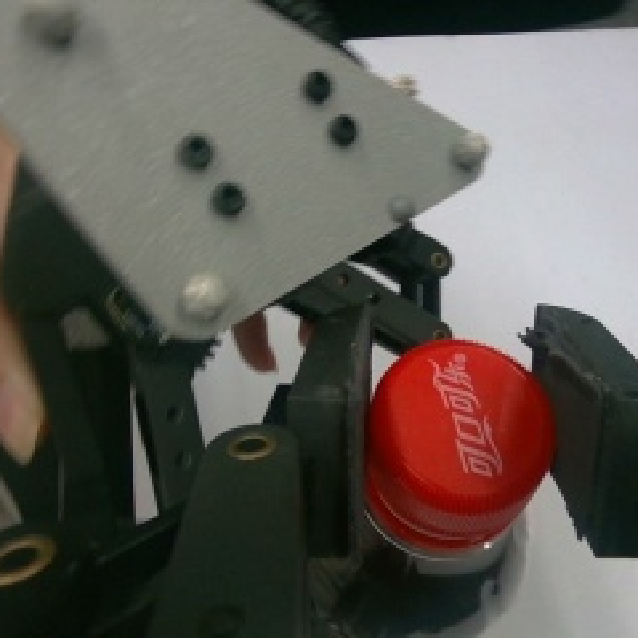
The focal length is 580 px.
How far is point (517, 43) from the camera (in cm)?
47.6
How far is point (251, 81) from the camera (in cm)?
8.2
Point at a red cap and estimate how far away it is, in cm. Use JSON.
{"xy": [455, 439], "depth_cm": 8.3}
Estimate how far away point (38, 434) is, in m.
0.120
